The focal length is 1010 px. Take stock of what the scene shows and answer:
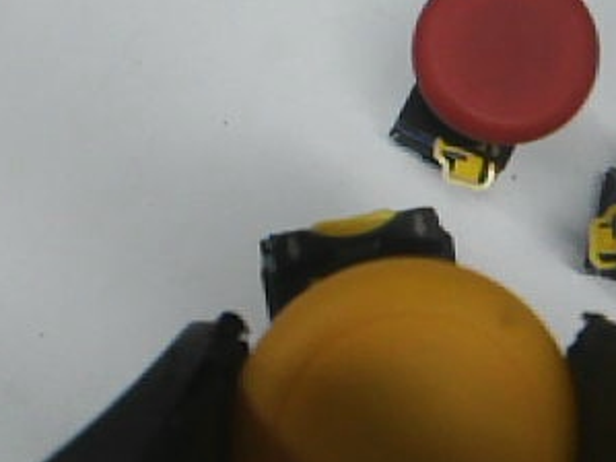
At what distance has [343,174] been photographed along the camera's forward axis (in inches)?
10.95

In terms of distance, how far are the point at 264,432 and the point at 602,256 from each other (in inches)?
5.77

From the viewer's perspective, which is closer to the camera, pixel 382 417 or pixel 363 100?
pixel 382 417

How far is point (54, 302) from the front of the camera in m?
0.28

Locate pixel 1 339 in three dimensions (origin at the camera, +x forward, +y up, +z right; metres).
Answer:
(0.280, -0.028, -0.080)

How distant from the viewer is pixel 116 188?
0.28 metres

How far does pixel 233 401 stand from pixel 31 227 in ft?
0.57

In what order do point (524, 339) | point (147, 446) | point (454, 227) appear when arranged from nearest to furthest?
point (147, 446), point (524, 339), point (454, 227)

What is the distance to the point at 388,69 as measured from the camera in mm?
277

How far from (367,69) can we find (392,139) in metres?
0.03

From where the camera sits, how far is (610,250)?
0.24m

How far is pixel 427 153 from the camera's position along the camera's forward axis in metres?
0.25

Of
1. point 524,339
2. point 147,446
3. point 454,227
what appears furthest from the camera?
point 454,227

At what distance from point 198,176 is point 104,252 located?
32mm

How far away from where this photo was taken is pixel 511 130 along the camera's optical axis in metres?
0.20

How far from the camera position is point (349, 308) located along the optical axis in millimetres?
115

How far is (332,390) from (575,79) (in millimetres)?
112

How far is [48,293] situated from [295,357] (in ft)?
0.58

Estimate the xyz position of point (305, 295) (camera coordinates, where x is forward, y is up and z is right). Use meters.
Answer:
(0.120, -0.008, 0.000)

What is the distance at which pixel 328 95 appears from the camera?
0.28 metres

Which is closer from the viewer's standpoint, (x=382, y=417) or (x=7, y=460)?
(x=382, y=417)

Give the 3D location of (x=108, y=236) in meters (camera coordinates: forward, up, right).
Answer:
(0.280, -0.001, -0.053)
